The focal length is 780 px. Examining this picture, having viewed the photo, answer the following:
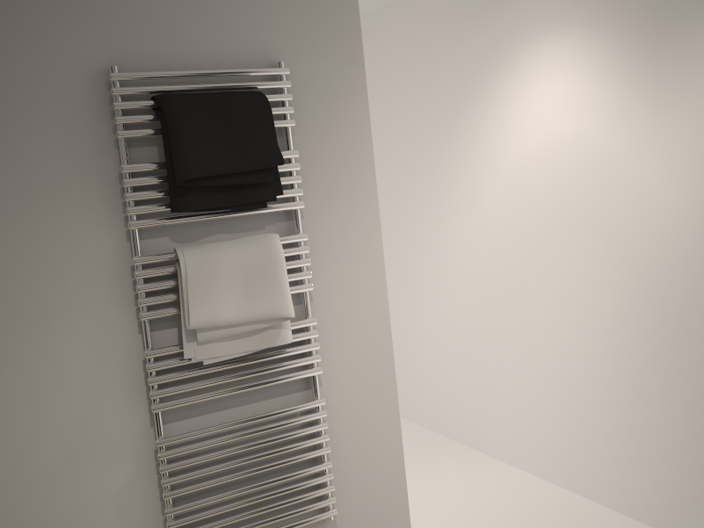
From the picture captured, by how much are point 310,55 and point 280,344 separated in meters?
0.80

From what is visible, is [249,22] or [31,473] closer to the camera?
[31,473]

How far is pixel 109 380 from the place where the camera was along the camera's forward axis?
1.95m

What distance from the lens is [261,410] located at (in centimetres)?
214

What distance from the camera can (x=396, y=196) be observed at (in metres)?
4.69

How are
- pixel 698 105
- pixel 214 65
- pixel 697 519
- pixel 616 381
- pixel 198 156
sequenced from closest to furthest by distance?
pixel 198 156 → pixel 214 65 → pixel 698 105 → pixel 697 519 → pixel 616 381

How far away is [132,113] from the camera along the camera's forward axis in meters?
1.93

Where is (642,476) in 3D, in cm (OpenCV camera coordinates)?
(121, 89, 328)

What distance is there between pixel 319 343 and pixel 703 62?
1704mm

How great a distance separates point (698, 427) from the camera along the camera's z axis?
9.81 feet

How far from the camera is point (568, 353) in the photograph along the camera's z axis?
356cm

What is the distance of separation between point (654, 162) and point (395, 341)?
7.66 ft

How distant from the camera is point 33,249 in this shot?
184cm

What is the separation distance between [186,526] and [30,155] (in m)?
1.02

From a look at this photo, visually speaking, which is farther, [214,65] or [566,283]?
[566,283]

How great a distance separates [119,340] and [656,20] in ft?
7.31

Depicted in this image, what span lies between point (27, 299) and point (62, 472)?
43 centimetres

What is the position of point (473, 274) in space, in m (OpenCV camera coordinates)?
(0.64, 0.05, 4.12)

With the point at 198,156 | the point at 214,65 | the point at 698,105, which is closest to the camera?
the point at 198,156

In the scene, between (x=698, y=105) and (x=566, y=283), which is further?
(x=566, y=283)

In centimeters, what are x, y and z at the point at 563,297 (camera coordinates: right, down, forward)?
(96, 15, 354)

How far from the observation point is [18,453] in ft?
6.09

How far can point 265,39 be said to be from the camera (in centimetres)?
209
